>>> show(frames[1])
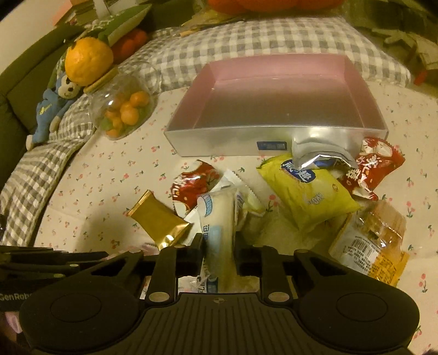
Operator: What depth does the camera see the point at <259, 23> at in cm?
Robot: 32.7
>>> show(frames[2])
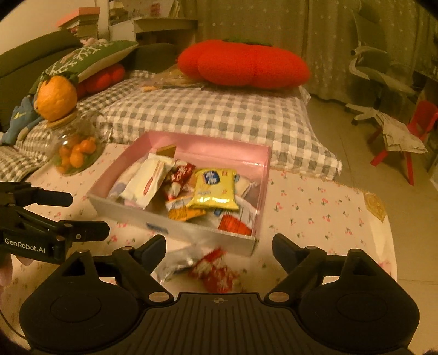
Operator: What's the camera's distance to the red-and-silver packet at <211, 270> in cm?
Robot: 20.2
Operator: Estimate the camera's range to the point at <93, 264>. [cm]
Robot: 6.7
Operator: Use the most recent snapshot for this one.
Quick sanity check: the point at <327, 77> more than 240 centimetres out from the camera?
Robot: No
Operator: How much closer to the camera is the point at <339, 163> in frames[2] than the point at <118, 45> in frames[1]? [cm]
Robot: 15.8
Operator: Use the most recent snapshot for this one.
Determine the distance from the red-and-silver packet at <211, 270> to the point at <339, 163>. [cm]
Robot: 31.5
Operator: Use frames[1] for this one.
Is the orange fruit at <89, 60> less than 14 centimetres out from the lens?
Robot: No
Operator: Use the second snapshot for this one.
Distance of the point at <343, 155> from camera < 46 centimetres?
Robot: No
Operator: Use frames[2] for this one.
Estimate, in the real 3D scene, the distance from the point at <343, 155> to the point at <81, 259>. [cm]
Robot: 121.3
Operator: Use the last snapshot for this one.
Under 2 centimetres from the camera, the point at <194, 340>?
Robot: No
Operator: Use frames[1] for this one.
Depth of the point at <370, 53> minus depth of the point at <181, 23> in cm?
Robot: -39.4
